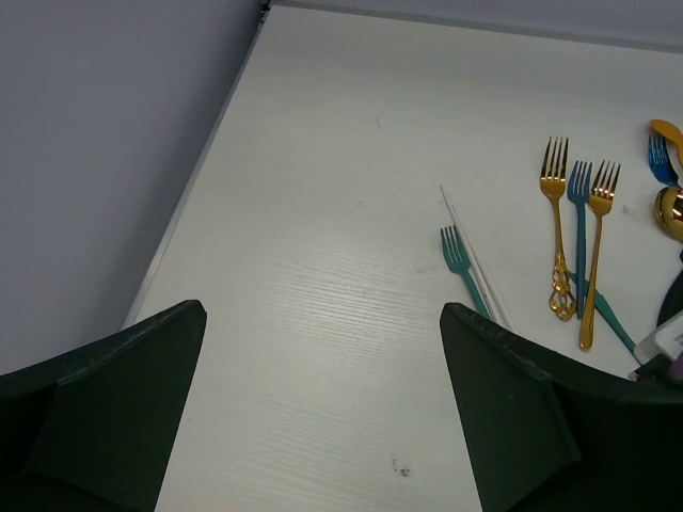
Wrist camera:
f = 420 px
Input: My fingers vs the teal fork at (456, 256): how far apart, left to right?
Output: 126 millimetres right
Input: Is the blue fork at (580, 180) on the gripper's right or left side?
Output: right
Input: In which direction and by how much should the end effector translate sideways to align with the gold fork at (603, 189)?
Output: 293 millimetres right
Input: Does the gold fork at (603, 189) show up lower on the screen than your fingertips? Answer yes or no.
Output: no
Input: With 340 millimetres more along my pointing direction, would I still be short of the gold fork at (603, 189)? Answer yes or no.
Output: no
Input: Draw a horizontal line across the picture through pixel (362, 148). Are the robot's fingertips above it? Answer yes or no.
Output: no
